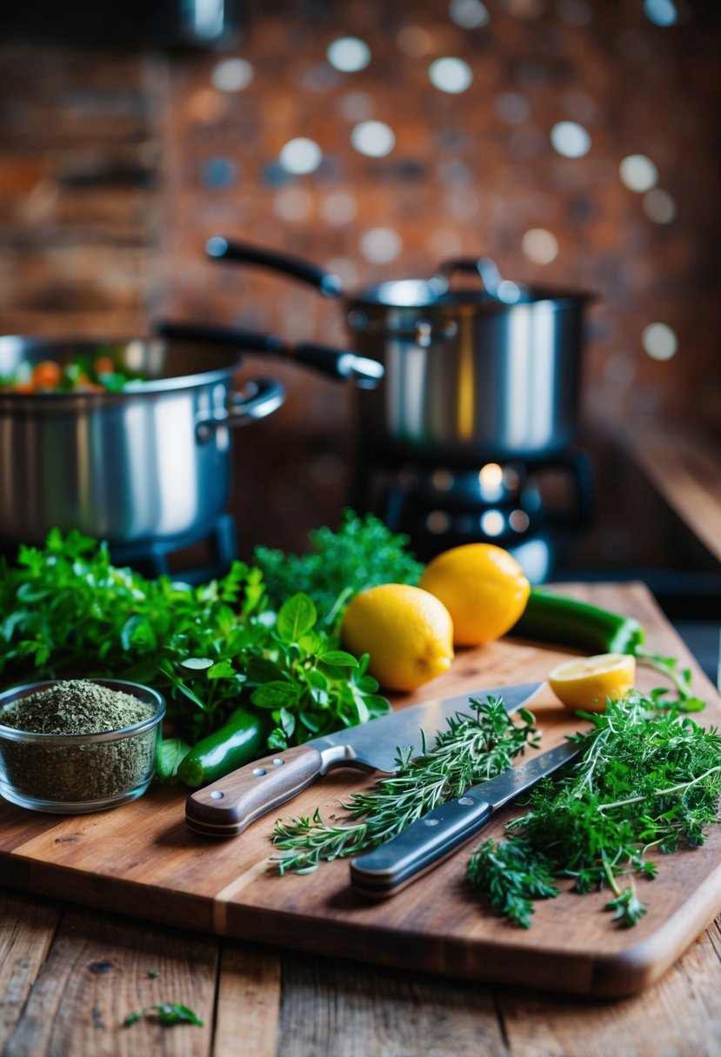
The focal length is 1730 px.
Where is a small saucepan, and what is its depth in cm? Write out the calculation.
Position in the image: (457, 357)
Endpoints: (206, 249), (577, 408)
Span in pixels = √((577 − 206)² + (408 − 249)²) = 404 px
True span ≈ 35.6 cm
Distance = focal length × true span ÷ span in pixels = 1730 × 35.6 ÷ 404 = 152.4 cm
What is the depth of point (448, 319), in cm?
147.8
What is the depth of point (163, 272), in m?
1.881
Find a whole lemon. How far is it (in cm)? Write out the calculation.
Position in the image: (400, 634)
Endpoints: (351, 601), (447, 668)
Span in pixels = √((447 − 351)² + (668 − 601)²) = 117 px
True span ≈ 7.8 cm
Distance = focal length × true span ÷ span in pixels = 1730 × 7.8 ÷ 117 = 115.3 cm
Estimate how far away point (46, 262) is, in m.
1.823
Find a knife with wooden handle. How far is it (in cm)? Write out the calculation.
Position in the image: (324, 756)
Endpoints: (185, 820), (540, 683)
Span in pixels = √((540 − 185)² + (820 − 683)²) = 381 px
True span ≈ 22.7 cm
Distance = focal length × true span ÷ span in pixels = 1730 × 22.7 ÷ 381 = 103.1 cm
